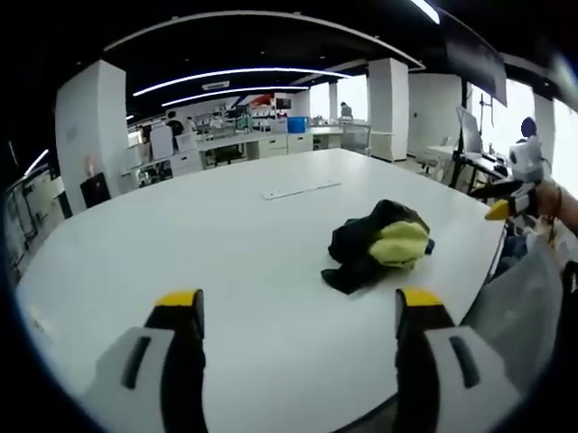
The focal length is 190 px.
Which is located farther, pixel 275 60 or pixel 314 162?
pixel 275 60

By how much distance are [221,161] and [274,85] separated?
4.413 meters

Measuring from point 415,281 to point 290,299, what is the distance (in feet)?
0.714

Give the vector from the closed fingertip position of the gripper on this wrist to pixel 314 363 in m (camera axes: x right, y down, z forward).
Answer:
(0.024, 0.132, 0.053)

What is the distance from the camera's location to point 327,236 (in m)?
0.412

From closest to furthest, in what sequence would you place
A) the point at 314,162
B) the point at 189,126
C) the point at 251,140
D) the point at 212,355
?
the point at 212,355, the point at 314,162, the point at 251,140, the point at 189,126

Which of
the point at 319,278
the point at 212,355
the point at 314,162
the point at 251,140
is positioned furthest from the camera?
the point at 251,140

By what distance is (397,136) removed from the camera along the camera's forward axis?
3792mm

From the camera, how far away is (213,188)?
74.2cm

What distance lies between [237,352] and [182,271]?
215 mm

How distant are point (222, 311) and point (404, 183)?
0.752 metres

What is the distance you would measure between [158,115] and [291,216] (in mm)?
6585

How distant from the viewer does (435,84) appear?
2943mm

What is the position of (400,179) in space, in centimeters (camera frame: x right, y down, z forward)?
(44.3, -13.9, 72.4)

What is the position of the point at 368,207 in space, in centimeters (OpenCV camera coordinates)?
(20.8, -1.6, 52.5)

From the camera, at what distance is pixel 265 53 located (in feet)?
10.839

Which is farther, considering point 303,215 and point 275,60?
point 275,60

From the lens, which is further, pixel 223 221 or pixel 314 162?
pixel 314 162

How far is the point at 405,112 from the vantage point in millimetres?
3589

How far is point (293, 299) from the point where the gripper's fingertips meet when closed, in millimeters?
170

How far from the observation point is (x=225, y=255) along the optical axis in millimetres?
369

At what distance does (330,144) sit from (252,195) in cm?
287.5

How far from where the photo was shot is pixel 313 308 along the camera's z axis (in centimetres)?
25.5

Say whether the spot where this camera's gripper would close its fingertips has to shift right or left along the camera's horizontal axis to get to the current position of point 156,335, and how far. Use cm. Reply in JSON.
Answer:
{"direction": "left", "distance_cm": 5.6}

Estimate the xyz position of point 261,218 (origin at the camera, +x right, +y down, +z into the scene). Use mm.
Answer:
(-94, 17, 499)

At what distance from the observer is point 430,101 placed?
10.847ft

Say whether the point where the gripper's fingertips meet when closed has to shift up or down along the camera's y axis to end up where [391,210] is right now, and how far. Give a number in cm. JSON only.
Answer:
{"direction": "up", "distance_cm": 5.4}
